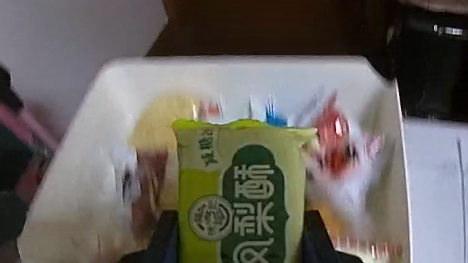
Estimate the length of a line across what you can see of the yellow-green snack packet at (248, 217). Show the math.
True size ≈ 3.6 cm
Edges: (179, 217), (302, 217)
Apparent size = 302 − 179 = 123 px
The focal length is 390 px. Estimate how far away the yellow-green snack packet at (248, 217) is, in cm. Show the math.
Distance = focal length × true size / apparent size = 390 × 3.6 / 123 = 11.4 cm
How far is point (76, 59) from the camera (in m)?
1.15
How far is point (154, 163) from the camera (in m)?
0.35
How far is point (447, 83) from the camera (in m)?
1.06
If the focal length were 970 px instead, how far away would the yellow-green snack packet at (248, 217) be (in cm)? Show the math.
Distance = focal length × true size / apparent size = 970 × 3.6 / 123 = 28.4 cm
